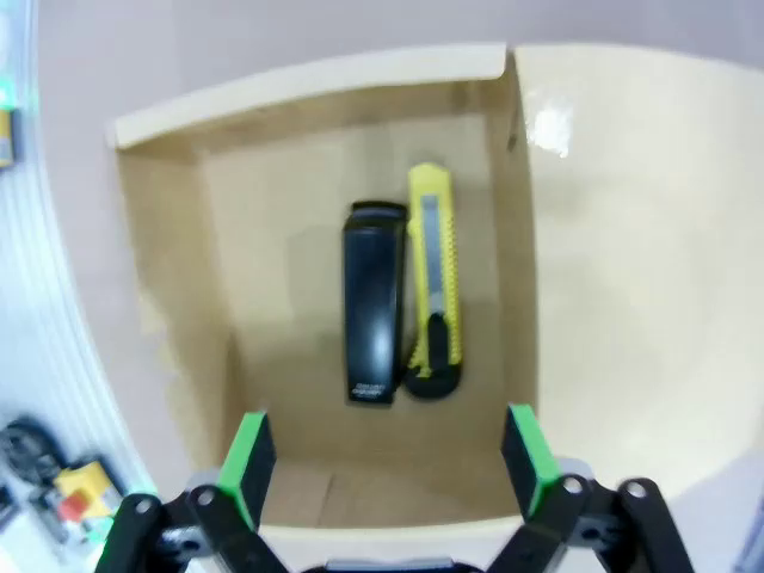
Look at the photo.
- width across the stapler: 32 mm
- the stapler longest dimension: 118 mm
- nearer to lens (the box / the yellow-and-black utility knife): the box
